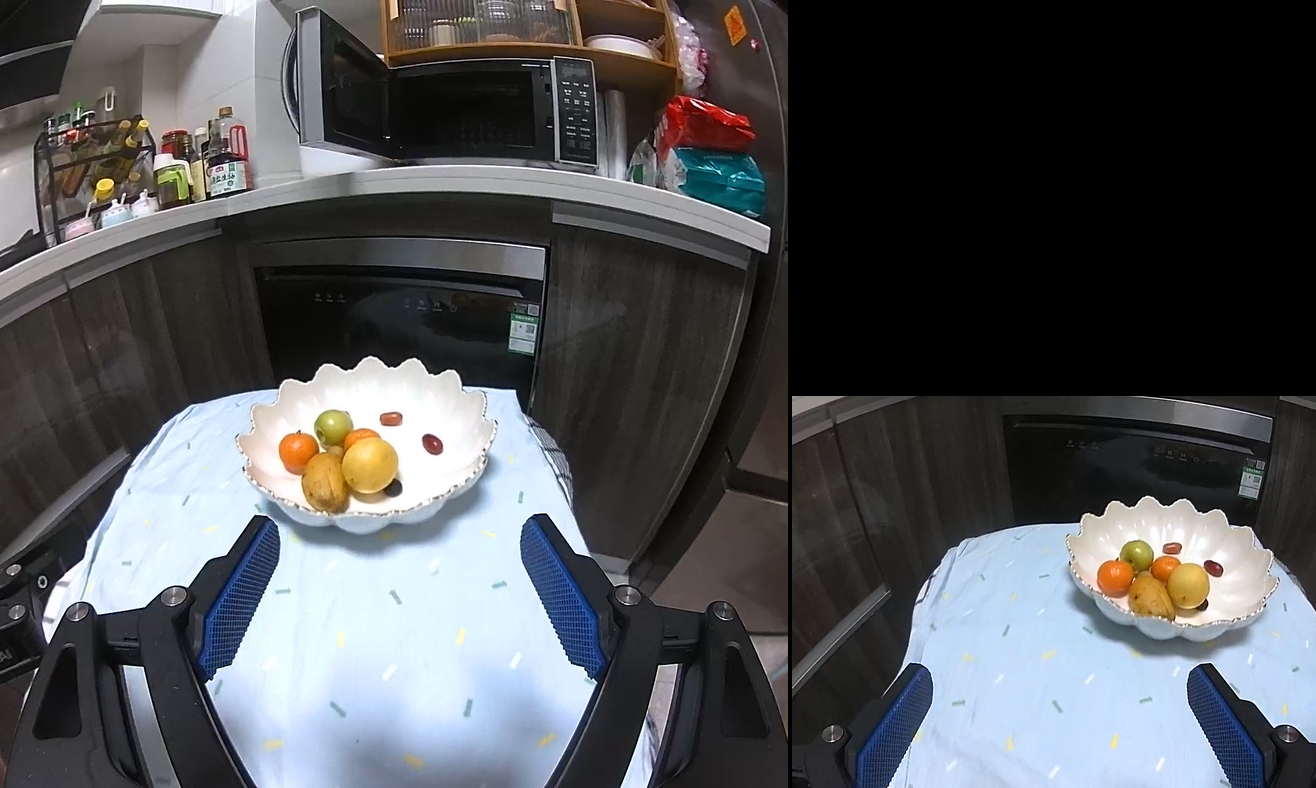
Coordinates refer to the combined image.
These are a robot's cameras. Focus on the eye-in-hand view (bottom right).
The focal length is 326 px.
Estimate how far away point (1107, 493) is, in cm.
70.7
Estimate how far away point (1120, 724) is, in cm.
28.7
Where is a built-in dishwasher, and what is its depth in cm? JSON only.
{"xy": [1138, 460], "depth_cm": 62.9}
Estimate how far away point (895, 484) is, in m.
0.52
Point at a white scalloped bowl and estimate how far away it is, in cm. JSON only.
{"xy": [1233, 554], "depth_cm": 44.1}
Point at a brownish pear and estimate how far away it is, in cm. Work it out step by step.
Location: (1149, 598)
Opposite edges: (1129, 592), (1169, 597)
Size in pixels = sqrt((1169 - 1129)^2 + (597 - 592)^2) = 40 px
Real size ≈ 4.9 cm
Distance = focal length * real size / size in pixels = 326 * 4.9 / 40 = 39.9 cm
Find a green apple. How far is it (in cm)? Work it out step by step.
Location: (1136, 554)
Opposite edges: (1126, 543), (1150, 567)
Size in pixels = sqrt((1150 - 1126)^2 + (567 - 543)^2) = 34 px
Real size ≈ 4.7 cm
Distance = focal length * real size / size in pixels = 326 * 4.7 / 34 = 45.1 cm
